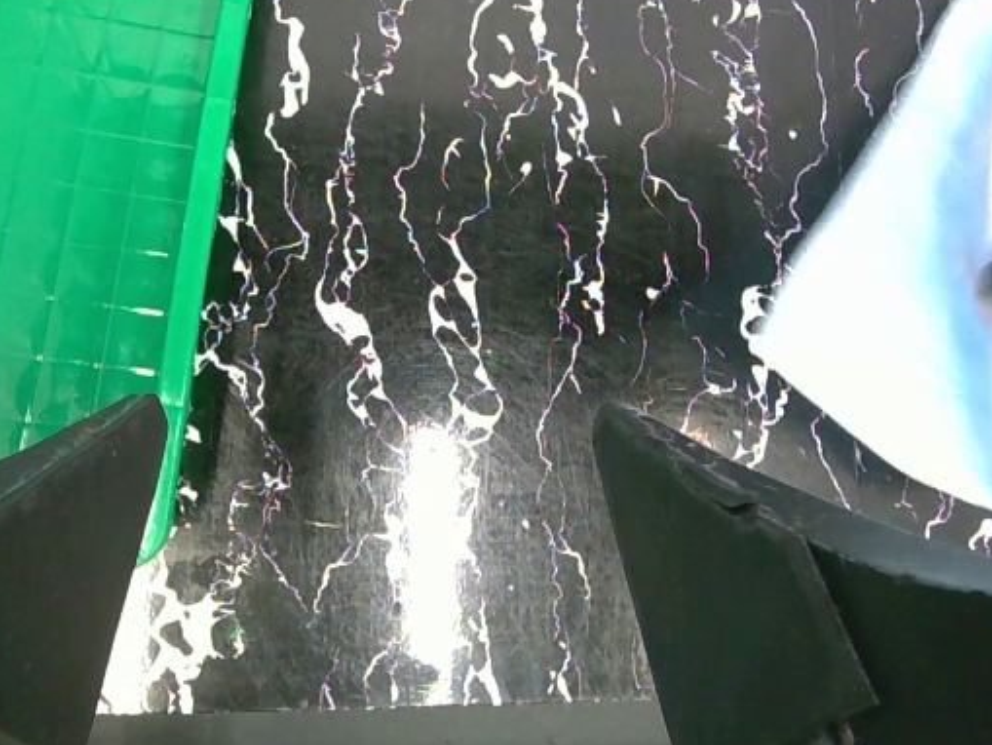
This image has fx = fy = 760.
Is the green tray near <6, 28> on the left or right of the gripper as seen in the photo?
Left

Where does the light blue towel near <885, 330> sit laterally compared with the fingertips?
10.4 in to the right

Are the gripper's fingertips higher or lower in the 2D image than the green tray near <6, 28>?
Lower

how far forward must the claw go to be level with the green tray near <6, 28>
10.0 in

